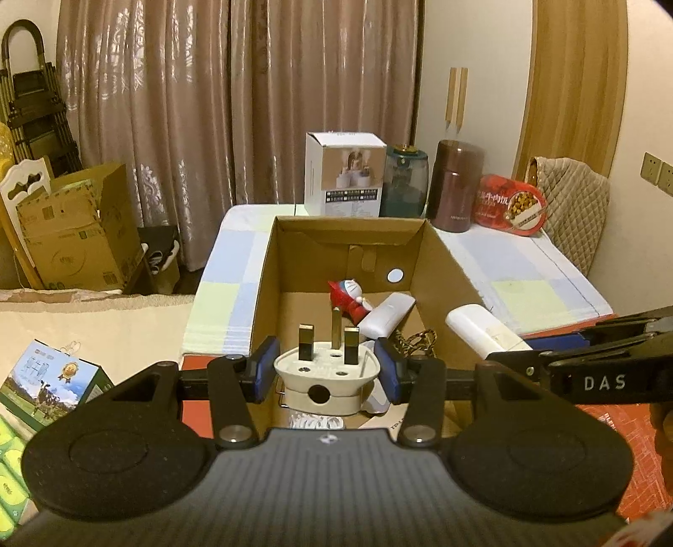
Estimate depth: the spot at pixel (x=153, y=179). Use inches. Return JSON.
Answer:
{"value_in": 56.3}
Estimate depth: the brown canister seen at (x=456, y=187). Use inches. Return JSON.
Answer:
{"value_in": 24.7}
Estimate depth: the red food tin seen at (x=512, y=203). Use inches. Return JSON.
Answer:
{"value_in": 26.3}
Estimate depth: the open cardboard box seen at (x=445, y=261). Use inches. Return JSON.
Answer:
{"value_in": 14.4}
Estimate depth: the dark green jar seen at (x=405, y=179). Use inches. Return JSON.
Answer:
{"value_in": 24.6}
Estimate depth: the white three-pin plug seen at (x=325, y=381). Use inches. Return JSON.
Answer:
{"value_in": 4.7}
